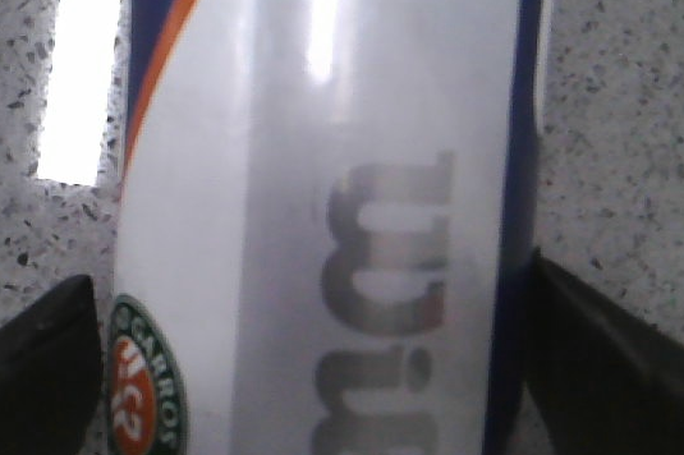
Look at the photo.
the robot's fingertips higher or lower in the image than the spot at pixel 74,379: higher
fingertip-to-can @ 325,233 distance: 0.044 m
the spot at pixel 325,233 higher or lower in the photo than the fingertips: higher
